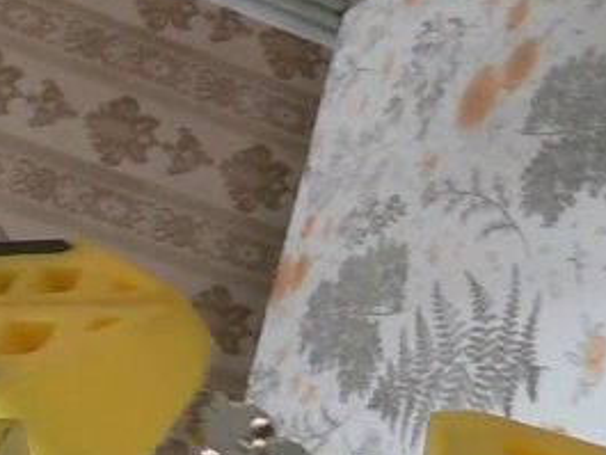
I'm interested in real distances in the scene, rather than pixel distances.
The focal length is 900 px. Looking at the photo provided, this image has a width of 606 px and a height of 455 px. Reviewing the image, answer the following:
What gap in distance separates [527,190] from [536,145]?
0.03 metres

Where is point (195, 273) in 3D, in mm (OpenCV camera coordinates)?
(-101, 41, 837)

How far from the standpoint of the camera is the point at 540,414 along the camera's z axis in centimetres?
40.0

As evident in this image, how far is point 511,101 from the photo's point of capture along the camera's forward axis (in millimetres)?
498

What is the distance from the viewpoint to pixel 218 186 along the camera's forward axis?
2.795ft

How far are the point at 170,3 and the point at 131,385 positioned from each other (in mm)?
742

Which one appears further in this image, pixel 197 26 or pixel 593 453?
pixel 197 26

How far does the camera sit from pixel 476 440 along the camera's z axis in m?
0.09

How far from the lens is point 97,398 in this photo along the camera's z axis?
0.15 m

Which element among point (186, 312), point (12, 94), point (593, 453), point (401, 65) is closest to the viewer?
point (593, 453)

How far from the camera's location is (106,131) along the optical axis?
818 millimetres

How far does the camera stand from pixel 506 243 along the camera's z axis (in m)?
0.46

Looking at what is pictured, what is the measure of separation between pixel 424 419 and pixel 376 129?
9.80 inches

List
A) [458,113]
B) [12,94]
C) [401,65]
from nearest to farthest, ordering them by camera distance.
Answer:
[458,113], [401,65], [12,94]

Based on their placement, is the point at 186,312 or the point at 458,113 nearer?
the point at 186,312

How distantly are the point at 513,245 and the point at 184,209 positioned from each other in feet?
1.44

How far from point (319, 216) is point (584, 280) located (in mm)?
339

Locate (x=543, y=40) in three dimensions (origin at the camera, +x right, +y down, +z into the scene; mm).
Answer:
(129, -101, 485)

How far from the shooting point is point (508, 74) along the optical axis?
50.8cm

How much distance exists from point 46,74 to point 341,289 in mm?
360

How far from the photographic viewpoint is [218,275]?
844 mm

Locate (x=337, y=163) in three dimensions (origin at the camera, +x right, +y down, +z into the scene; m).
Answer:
(0.027, -0.052, 0.722)

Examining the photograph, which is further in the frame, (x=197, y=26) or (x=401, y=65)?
(x=197, y=26)
